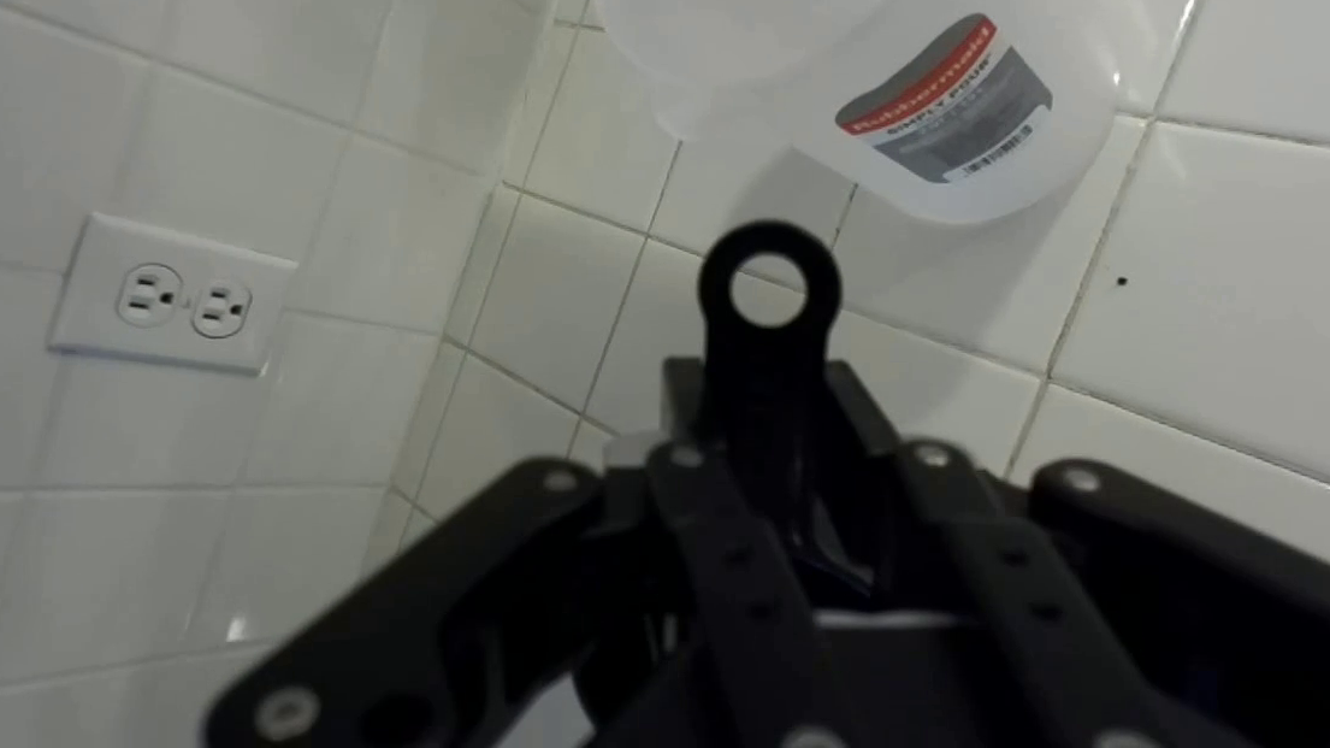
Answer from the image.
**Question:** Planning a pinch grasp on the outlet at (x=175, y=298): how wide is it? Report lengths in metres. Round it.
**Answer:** 0.07

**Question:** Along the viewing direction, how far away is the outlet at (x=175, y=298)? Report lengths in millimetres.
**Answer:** 464

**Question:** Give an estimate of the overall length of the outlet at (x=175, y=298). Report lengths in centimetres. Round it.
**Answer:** 11

